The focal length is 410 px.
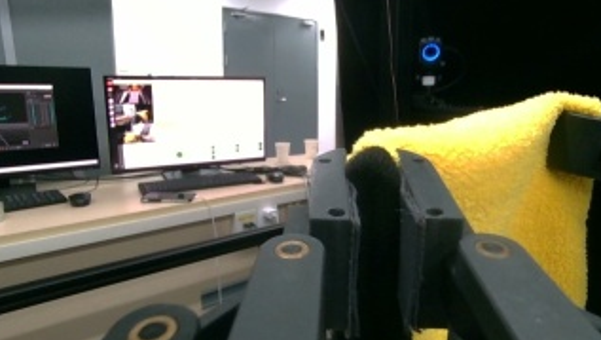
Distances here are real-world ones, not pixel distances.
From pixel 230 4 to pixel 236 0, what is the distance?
3.15 inches

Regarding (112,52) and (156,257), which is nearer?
(156,257)

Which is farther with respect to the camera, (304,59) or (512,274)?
(304,59)

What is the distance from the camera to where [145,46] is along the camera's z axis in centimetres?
386.6

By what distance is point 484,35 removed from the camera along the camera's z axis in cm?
119.2

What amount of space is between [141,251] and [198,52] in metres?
3.29

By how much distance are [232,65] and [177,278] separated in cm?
339.4

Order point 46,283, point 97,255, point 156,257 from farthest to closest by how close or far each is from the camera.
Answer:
point 97,255 → point 156,257 → point 46,283

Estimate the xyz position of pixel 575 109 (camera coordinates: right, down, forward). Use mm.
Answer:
(111, -25, 158)

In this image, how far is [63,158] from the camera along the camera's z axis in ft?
4.76

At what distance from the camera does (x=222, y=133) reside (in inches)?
66.04

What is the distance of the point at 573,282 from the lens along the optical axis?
0.17 m

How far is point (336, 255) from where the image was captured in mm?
78

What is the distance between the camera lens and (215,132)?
166.2 centimetres

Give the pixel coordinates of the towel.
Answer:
[493, 181]

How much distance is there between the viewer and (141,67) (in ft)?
12.73

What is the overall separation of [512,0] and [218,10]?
3.60m

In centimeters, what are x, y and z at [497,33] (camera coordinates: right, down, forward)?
(57.8, -40.0, 115.6)
